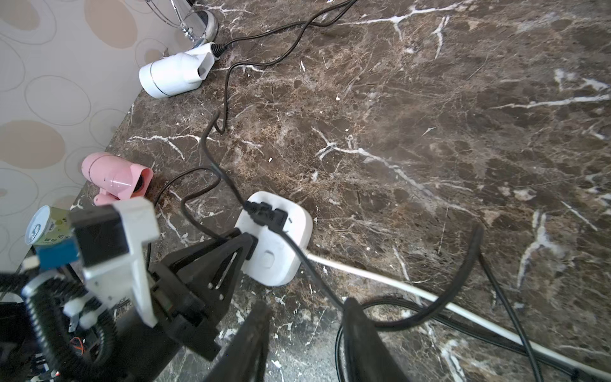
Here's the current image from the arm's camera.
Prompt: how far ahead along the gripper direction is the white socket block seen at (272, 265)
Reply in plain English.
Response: To be level with the white socket block seen at (272, 265), the gripper must still advance 129 millimeters.

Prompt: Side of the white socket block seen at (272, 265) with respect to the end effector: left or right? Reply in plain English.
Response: Compared with the jaws, the white socket block seen at (272, 265) is off to the left.

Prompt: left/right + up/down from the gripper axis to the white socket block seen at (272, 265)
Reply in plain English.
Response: The alignment correction needed for the white socket block seen at (272, 265) in the tool frame is 40 millimeters to the left and 103 millimeters down.

